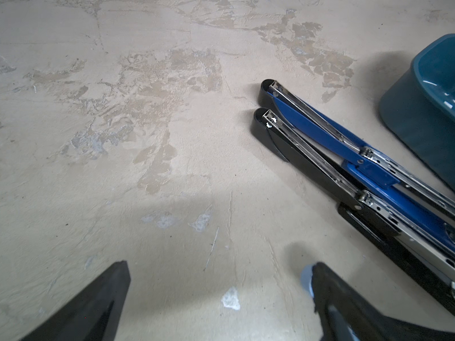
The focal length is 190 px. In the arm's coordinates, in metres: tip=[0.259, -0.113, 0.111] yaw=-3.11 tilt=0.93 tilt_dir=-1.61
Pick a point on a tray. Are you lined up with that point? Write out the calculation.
Tray: pixel (428, 118)
Spot straight below the gripper: (206, 270)
Gap right in the picture ≈ 0.257 m
Gap up in the picture ≈ 0.148 m
Picture right, in the arm's axes = (cos(yaw), sin(yaw)) = (cos(-3.11), sin(-3.11)) = (-1.000, -0.032)
Picture up, in the arm's axes = (-sin(yaw), cos(yaw)) = (0.032, -1.000)
Move = gap right × picture right + gap up × picture up = 0.257 × (-1.000, -0.032) + 0.148 × (0.032, -1.000) = (-0.252, -0.156) m
New position = tip + move = (0.259, -0.113) + (-0.252, -0.156) = (0.007, -0.269) m
Distance to move = √((-0.252)² + (-0.156)²) = 0.296 m
Lined up (within 0.02 m)? 0.296 ≥ 0.02, so no
